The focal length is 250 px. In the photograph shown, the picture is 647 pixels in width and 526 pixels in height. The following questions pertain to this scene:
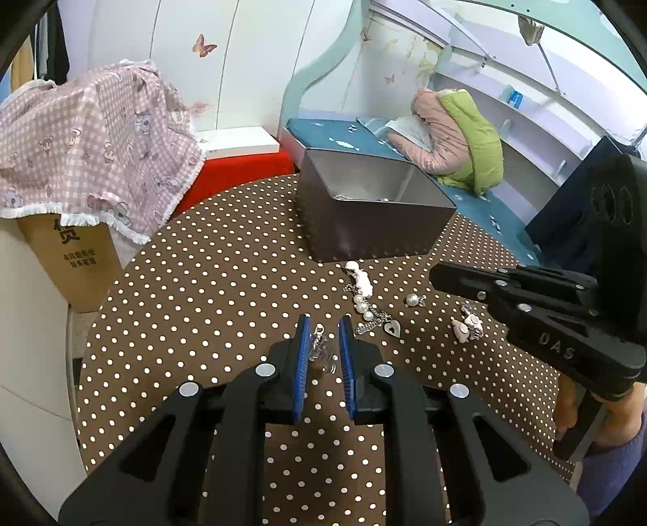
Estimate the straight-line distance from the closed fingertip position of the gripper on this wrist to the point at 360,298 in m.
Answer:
0.08

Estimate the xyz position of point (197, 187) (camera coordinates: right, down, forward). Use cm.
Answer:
(-57.8, -33.8, 100.2)

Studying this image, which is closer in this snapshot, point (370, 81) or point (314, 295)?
point (314, 295)

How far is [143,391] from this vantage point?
11.2 centimetres

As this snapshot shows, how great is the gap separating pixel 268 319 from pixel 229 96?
1.35 metres

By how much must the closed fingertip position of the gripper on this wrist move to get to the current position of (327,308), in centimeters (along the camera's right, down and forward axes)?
(0.4, 0.2, 6.3)

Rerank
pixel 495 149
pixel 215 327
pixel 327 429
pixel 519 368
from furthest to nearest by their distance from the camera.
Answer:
pixel 495 149
pixel 519 368
pixel 215 327
pixel 327 429

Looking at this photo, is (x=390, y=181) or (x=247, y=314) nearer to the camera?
(x=247, y=314)

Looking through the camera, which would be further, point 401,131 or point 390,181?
point 401,131

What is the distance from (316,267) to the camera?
219 mm

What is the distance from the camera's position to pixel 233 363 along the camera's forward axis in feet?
0.48

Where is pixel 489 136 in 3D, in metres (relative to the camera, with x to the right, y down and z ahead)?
(0.932, -0.699, 1.034)

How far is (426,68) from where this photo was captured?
135.7 cm

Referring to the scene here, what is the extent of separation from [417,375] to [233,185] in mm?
1161

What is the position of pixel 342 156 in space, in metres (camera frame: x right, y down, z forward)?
(0.020, -0.110, 0.248)

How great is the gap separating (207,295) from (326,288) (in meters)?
0.10

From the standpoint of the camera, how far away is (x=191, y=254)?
0.20 metres

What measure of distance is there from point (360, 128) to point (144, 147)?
1.28 meters

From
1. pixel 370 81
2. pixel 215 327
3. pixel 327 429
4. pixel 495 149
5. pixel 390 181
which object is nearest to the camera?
pixel 327 429

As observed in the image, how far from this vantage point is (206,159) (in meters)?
0.98

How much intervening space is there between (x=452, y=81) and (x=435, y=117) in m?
0.69

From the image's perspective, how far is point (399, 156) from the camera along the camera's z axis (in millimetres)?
1289

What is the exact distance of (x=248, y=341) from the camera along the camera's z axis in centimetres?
15.9

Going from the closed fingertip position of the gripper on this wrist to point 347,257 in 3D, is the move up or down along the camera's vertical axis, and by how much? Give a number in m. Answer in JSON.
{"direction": "up", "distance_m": 0.038}

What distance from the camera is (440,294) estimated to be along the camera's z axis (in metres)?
0.23

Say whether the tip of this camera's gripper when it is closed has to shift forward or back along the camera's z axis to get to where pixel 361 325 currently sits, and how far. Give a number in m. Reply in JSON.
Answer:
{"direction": "forward", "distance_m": 0.057}

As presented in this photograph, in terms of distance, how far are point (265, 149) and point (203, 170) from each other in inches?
12.62
